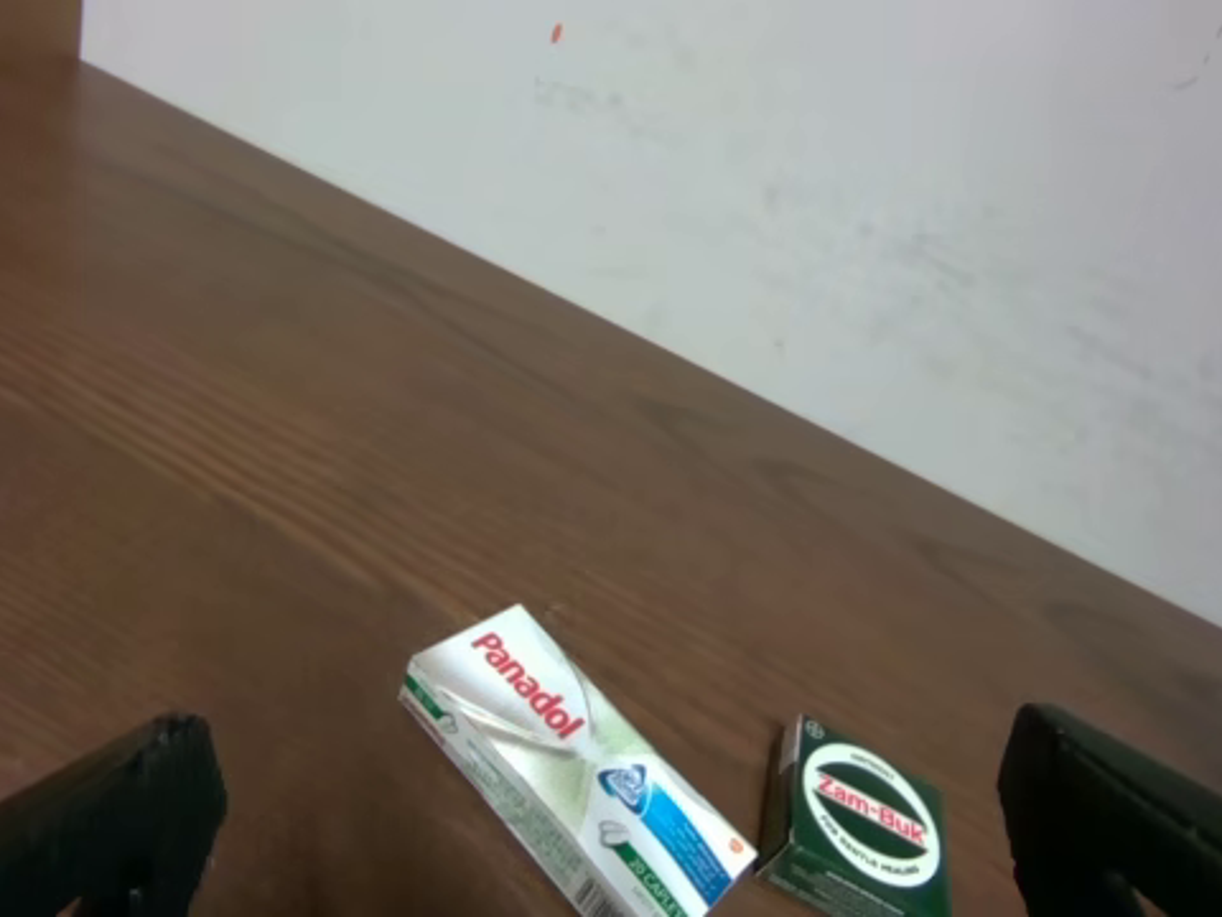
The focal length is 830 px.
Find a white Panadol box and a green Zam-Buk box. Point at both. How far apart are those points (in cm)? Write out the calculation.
White Panadol box: at (640, 852), depth: about 24.5 cm
Green Zam-Buk box: at (854, 854), depth: about 28.0 cm
Gap across the image: about 7.7 cm
Depth gap = 28.0 - 24.5 = 3.5 cm
Straight-line distance = sqrt(gap across the image^2 + depth gap^2) = sqrt(7.7^2 + 3.5^2) = 8.5 cm
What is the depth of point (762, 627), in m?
0.399
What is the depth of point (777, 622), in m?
0.408
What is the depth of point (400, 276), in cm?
55.5
